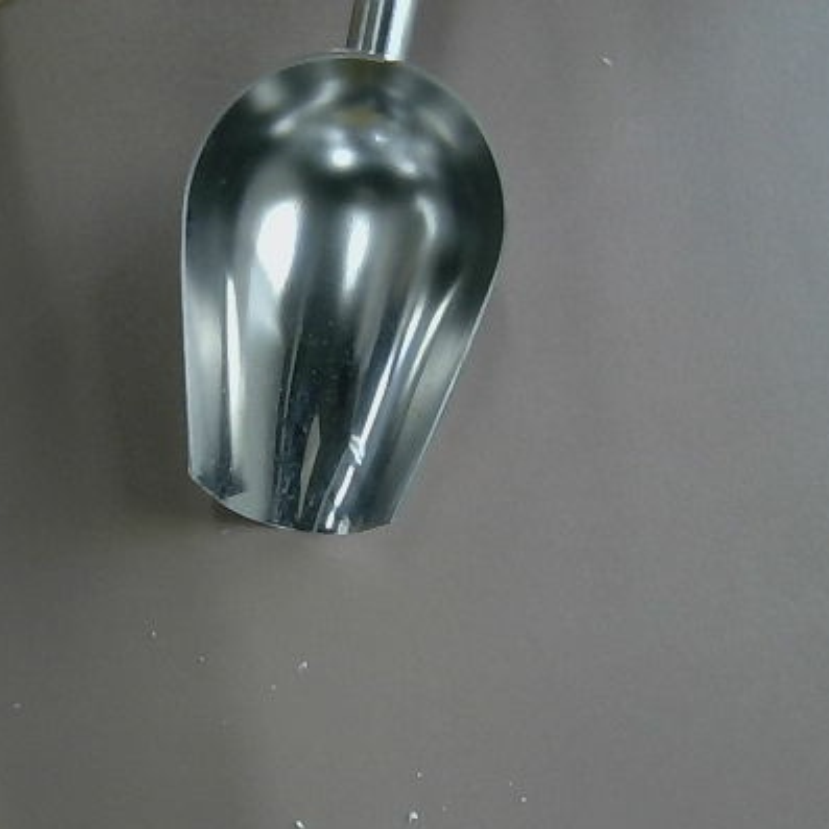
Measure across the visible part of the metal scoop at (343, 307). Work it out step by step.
Real size ≈ 14.8 cm
Edge pixels: (343, 51), (343, 531)
Apparent size = 531 − 51 = 480 px
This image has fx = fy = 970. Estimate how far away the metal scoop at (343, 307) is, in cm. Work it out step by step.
Distance from the camera = focal length × real size ÷ apparent size = 970 × 14.8 ÷ 480 = 29.9 cm
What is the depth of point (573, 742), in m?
0.333
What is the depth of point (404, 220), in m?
0.303
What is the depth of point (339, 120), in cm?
29.0
